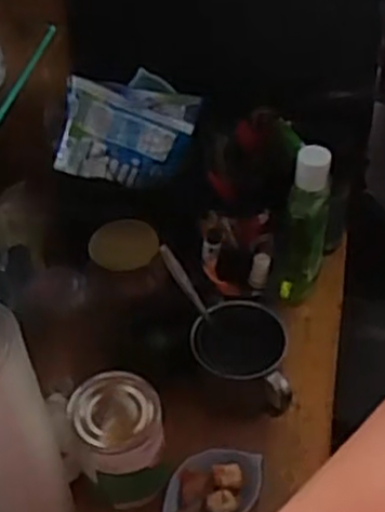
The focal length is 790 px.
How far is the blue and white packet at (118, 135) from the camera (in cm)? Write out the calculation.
Edge pixels: (63, 130), (194, 129)
Real size ≈ 12.2 cm
Size in the image = √((194 - 63)² + (130 - 129)²) = 131 px
Distance from the camera = focal length × real size / size in the image = 790 × 12.2 / 131 = 73.6 cm
